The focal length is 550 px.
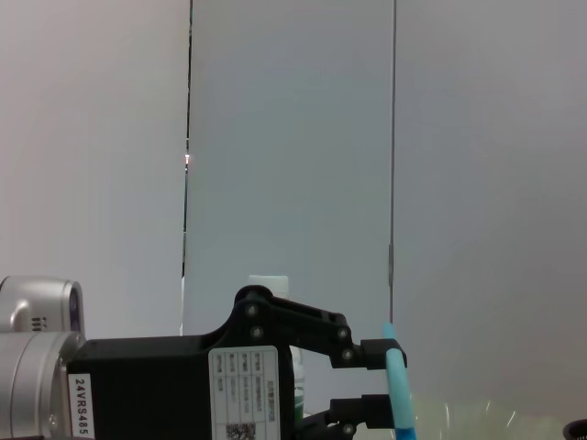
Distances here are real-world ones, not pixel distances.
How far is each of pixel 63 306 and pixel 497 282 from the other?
1.297 feet

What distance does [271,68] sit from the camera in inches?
30.73

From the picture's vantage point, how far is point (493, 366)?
1.757 feet

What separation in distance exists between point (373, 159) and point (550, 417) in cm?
31.9

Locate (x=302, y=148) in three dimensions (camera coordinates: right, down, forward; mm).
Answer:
(3, -97, 728)

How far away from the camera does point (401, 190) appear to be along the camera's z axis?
619 mm

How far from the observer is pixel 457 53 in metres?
0.583

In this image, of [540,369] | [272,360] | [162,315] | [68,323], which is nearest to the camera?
[272,360]

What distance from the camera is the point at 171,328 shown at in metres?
0.878

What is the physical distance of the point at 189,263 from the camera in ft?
2.909

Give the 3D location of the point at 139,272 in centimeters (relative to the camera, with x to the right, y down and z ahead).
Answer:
(-24.2, 7.8, 84.3)

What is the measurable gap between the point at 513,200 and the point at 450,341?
0.155m

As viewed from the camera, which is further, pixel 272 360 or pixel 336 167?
pixel 336 167

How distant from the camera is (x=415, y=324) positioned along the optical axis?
1.956 ft

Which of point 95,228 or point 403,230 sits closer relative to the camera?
point 403,230

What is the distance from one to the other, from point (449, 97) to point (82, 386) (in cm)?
48.4

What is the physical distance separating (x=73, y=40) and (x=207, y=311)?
43.1 centimetres

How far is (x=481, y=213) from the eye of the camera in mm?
553

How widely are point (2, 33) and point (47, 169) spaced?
0.179 m

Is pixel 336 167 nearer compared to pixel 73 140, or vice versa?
pixel 336 167

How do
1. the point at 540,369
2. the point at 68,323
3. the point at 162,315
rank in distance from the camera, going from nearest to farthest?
1. the point at 68,323
2. the point at 540,369
3. the point at 162,315

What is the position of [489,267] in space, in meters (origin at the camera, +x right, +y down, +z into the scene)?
(0.185, 0.045, 0.544)

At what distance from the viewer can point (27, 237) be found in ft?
2.404
